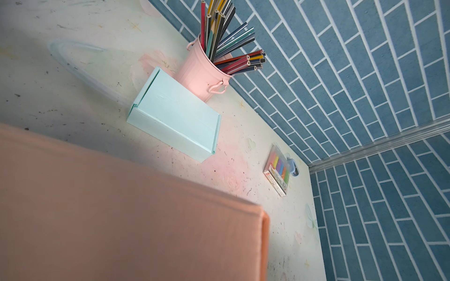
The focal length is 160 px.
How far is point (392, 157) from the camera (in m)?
0.601
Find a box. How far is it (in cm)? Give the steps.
Pixel: (169, 113)
Edges: (139, 92), (217, 136)
Size in pixels = √((217 - 139)² + (136 - 92)²) = 90 px
Real size ≈ 15.5 cm
Distance = focal length · real size / size in pixels = 160 · 15.5 / 90 = 27.6 cm
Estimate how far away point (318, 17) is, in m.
0.405
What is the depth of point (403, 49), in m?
0.421
